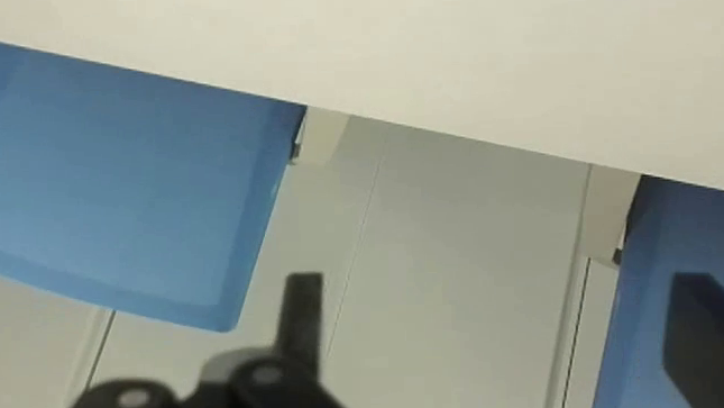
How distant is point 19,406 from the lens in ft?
5.09

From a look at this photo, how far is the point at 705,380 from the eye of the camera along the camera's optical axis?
0.489ft

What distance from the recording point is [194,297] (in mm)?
869

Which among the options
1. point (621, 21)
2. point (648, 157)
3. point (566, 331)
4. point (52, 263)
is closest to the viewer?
point (621, 21)

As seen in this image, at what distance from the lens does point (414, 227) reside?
1600mm

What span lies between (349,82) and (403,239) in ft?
3.36

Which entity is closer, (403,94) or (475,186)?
(403,94)

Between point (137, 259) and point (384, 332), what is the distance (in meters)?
0.74

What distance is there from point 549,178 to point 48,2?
1.19 meters

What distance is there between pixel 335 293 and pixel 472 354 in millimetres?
278

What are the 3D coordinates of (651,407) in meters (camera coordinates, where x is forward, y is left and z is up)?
(0.893, -0.310, -0.218)

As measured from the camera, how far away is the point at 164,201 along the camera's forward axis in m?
0.88

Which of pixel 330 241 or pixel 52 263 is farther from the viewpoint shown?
pixel 330 241

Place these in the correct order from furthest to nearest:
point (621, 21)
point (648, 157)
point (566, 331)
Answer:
point (566, 331) > point (648, 157) > point (621, 21)

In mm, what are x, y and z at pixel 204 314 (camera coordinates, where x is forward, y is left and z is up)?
(864, 166, -116)

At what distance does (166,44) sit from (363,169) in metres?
1.04

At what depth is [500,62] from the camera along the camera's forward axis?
501 millimetres

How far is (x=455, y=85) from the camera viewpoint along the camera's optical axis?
545mm

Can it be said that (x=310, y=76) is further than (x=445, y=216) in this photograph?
No

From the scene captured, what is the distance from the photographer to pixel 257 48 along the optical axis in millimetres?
576

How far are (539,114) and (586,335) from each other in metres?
1.09

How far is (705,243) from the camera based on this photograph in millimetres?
882

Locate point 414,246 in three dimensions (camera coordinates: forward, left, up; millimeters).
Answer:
(1588, -101, -82)
